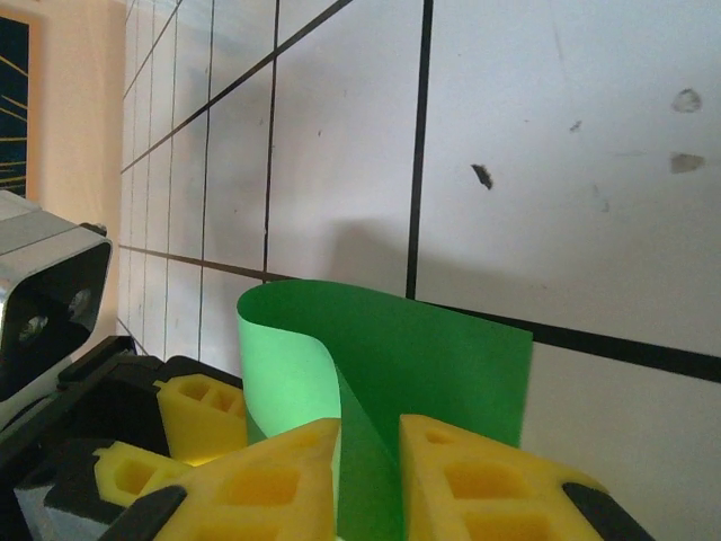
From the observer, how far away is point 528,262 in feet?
0.30

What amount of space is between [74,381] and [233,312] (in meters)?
0.08

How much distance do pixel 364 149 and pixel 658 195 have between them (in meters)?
0.09

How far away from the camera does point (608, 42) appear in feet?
0.26

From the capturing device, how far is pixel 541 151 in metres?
0.09

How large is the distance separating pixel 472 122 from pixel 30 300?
126 mm

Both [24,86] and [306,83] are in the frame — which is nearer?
[306,83]

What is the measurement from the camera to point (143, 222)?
0.46m

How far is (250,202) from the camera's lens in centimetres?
22.0

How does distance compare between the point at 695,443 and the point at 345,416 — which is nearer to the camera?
the point at 695,443

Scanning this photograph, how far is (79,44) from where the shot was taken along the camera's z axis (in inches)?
24.68

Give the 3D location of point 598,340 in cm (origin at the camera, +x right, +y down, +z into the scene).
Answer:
(4.4, 1.2, 8.1)

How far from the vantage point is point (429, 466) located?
6.8 cm

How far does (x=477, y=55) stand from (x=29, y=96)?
28.20 inches

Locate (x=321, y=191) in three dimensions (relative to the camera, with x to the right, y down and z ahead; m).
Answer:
(-0.014, -0.031, 0.163)

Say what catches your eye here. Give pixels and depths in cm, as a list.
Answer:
- sheet (439,361): 10.8 cm

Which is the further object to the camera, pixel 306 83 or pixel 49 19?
pixel 49 19

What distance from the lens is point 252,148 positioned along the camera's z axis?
0.716ft
